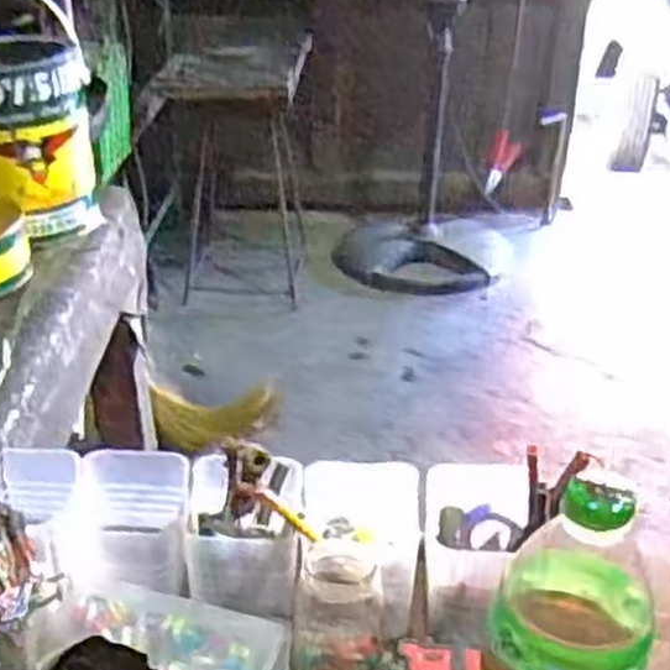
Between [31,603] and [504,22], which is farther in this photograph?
[504,22]

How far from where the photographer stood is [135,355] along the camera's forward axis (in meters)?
1.382

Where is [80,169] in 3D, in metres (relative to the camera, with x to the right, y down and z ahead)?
(-0.307, -0.198, 1.205)

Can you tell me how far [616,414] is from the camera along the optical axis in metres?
1.898

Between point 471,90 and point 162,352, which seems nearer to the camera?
point 162,352

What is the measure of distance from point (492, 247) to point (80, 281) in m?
1.501

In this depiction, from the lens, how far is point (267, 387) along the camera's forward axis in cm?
167.9

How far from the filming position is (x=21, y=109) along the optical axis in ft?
3.620

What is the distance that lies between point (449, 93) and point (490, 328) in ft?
1.871

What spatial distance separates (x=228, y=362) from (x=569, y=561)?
61.94 inches

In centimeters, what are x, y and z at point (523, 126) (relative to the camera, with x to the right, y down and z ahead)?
(45.2, -49.9, 256.0)

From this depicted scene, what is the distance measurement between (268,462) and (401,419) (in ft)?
3.618

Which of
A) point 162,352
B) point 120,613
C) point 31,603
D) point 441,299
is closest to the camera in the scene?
point 31,603

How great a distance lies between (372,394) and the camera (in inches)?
74.94

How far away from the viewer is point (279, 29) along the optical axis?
97.84 inches

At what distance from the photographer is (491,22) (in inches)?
94.36

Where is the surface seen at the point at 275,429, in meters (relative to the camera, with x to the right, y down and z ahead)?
(-0.106, 0.167, 1.734)

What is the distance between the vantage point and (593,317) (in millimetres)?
2202

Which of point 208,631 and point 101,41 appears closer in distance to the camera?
point 208,631

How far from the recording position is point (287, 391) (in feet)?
6.255

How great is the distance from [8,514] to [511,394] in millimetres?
1411

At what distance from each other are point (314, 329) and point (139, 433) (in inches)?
33.24

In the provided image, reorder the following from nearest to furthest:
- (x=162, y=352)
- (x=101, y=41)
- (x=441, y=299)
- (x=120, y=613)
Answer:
(x=120, y=613) → (x=101, y=41) → (x=162, y=352) → (x=441, y=299)
